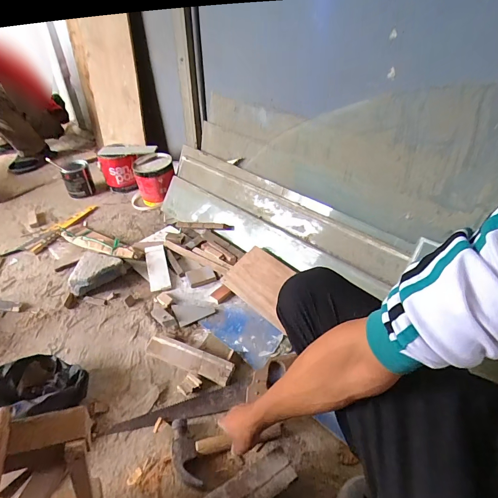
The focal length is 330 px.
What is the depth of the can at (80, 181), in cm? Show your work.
Opposite edges: (71, 160), (83, 198)
Real size ≈ 16.4 cm
Size in the image = √((83 - 71)² + (198 - 160)²) = 40 px
Distance from the camera = focal length × real size / size in the image = 330 × 16.4 / 40 = 135.3 cm
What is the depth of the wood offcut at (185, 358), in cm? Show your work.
Opposite edges: (149, 341), (230, 376)
Real size ≈ 20.8 cm
Size in the image = √((230 - 149)² + (376 - 341)²) = 88 px
Distance from the camera = focal length × real size / size in the image = 330 × 20.8 / 88 = 78.0 cm
